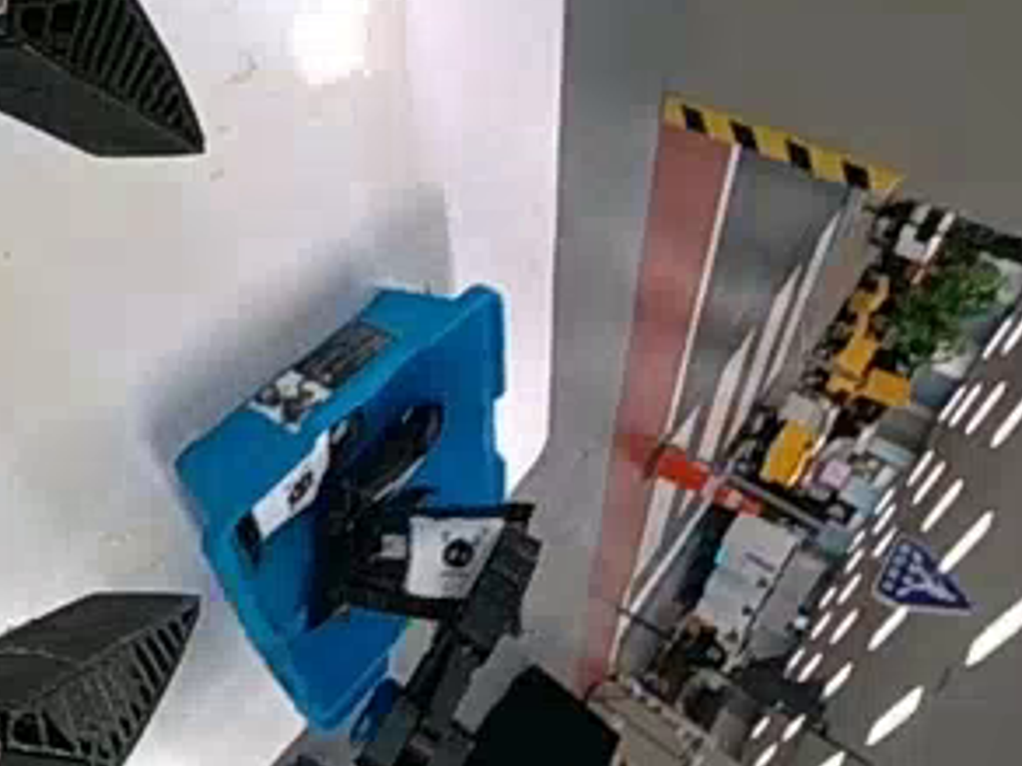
Jaw opening for the white label @ (453, 543) in metres? Approximately 0.05 metres.
What's the camera depth reading for the green plant @ (957, 288) in metres? 9.10 metres or so.
Camera-to-white label @ (453, 543) range in metres? Around 0.50 metres.
